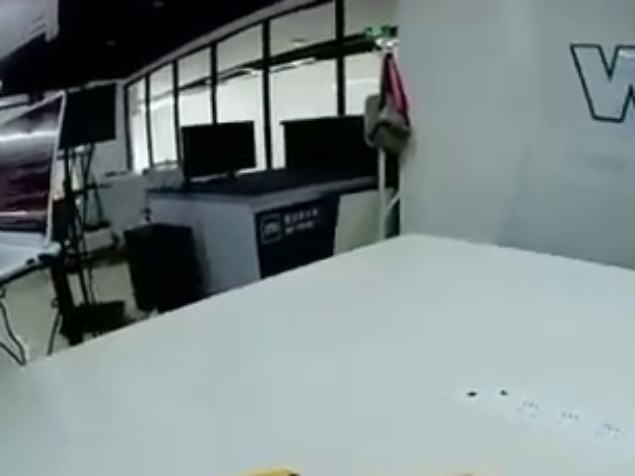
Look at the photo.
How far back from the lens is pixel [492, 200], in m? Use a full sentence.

Pixel [492, 200] appears at a camera distance of 2.46 m.

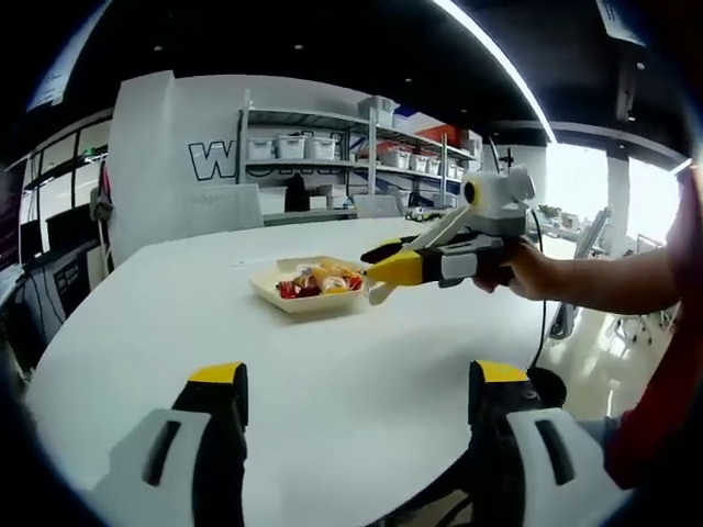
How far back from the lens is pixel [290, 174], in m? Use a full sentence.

Pixel [290, 174] appears at a camera distance of 2.72 m.

